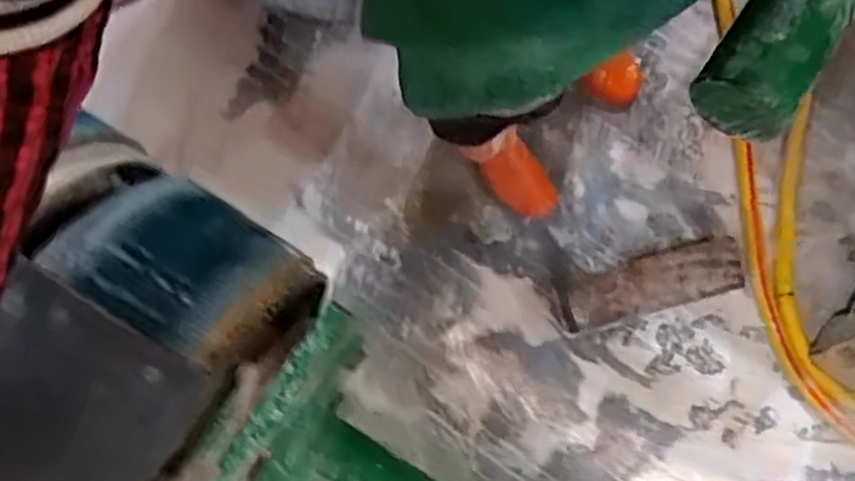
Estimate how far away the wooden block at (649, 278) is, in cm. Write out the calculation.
Endpoints: (555, 308), (741, 256)
Real span ≈ 31.4 cm
Apparent span = √((741 − 555)² + (308 − 256)²) = 193 px
Focal length ≈ 790 px
Distance = focal length × real span ÷ apparent span = 790 × 31.4 ÷ 193 = 128.5 cm
